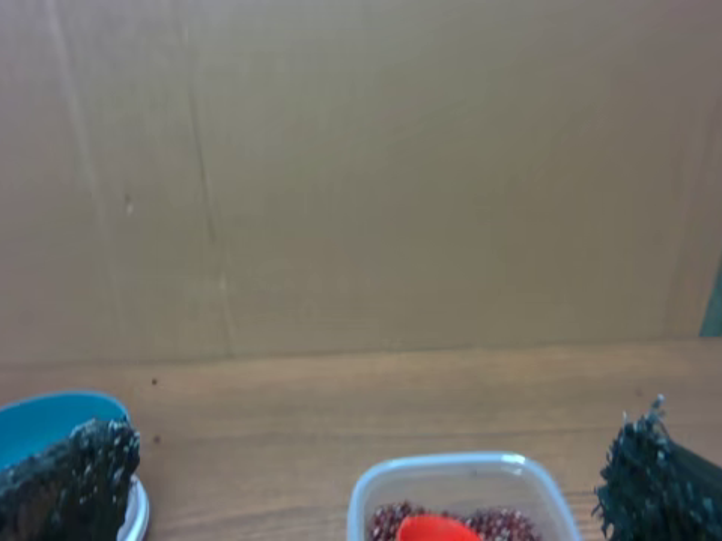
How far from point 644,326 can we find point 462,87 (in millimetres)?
417

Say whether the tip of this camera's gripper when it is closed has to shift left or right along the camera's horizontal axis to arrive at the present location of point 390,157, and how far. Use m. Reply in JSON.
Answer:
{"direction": "right", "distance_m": 0.033}

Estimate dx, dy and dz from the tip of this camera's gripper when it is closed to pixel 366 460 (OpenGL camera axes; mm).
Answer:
(3, -159, -402)

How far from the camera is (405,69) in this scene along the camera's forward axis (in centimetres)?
54.1

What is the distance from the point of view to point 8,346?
686 mm

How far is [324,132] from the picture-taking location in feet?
1.87

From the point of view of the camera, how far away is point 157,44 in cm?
53.5

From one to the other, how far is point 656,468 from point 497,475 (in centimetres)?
34.7

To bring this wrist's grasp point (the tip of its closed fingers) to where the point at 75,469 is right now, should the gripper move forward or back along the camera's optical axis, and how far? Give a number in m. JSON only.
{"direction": "back", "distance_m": 0.017}

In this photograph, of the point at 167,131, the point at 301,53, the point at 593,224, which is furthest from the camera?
the point at 593,224

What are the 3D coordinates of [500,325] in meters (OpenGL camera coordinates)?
(0.192, -0.075, -0.666)

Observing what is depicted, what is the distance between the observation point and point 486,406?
22.08 inches

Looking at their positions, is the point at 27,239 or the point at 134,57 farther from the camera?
the point at 27,239

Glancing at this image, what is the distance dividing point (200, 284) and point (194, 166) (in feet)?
0.51

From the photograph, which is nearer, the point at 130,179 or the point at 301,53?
the point at 301,53

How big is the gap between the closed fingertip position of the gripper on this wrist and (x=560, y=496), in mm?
324

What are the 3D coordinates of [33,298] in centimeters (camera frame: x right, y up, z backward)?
(-43.4, -3.7, -65.7)

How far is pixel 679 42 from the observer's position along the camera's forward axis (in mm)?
526

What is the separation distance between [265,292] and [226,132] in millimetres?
207

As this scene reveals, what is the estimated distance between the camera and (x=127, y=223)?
616 millimetres

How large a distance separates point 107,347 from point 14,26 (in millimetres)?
401

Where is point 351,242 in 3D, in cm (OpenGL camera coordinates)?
(-1.2, 3.5, -62.3)

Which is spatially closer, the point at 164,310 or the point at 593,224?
the point at 593,224

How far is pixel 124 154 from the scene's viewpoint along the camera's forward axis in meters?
0.58

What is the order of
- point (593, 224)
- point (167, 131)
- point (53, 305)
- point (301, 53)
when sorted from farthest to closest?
point (53, 305) > point (593, 224) > point (167, 131) > point (301, 53)

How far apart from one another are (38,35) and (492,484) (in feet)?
2.11

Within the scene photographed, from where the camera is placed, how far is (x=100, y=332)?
0.68 m
